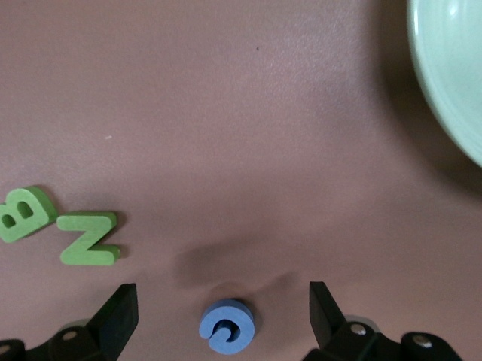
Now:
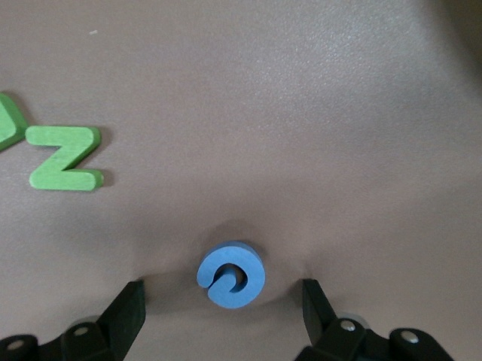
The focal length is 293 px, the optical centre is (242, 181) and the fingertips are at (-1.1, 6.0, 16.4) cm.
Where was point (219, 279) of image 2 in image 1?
[217, 331]
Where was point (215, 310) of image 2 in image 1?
[215, 354]
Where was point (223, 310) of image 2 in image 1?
[221, 354]
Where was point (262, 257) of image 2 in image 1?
[252, 311]
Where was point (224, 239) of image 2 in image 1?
[221, 298]
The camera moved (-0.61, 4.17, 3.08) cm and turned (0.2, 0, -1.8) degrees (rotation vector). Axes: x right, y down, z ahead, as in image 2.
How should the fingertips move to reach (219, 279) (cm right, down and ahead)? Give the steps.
Match in image 1: (217, 331)
Lens distortion: small
With the camera's turn undone = (217, 331) rotated by (-0.2, 0, 1.8) degrees = (212, 331)
Parallax in y = 331 − 279 = 52 px
Pixels from centre = 331 − 181 = 150 px
Depth = (focal length × move down − pixels from centre × move ahead) ÷ parallax = (293 × 4.17 − 150 × 3.08) ÷ 52 = (1221.81 − 462) ÷ 52 = 759.81 ÷ 52 = 14.6 cm
Right of the camera = (x − centre x) × depth ÷ focal length = (219 − 242) × 14.6 ÷ 293 = -1.1 cm
Down from the camera = (y − centre y) × depth ÷ focal length = (279 − 181) × 14.6 ÷ 293 = 4.9 cm
From the fingertips = (right, down, depth) − fingertips = (-1.1, 4.9, 14.6) − (-1.1, 6.0, 16.4) = (0.0, -1.1, -1.8) cm
Is that point where the fingertips would close? maybe
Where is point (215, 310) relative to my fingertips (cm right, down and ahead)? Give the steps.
Match in image 1: (215, 354)
Lens distortion: small
With the camera's turn undone = (215, 354) rotated by (-0.2, 0, 1.8) degrees = (209, 354)
Parallax in y = 354 − 310 = 44 px
Pixels from centre = 354 − 181 = 173 px
Depth = (focal length × move down − pixels from centre × move ahead) ÷ parallax = (293 × 4.17 − 173 × 3.08) ÷ 44 = (1221.81 − 532.84) ÷ 44 = 688.97 ÷ 44 = 15.7 cm
Right of the camera = (x − centre x) × depth ÷ focal length = (215 − 242) × 15.7 ÷ 293 = -1.4 cm
Down from the camera = (y − centre y) × depth ÷ focal length = (310 − 181) × 15.7 ÷ 293 = 6.9 cm
From the fingertips = (right, down, depth) − fingertips = (-1.4, 6.9, 15.7) − (-1.1, 6.0, 16.4) = (-0.3, 0.9, -0.7) cm
Is that point where the fingertips would close? yes
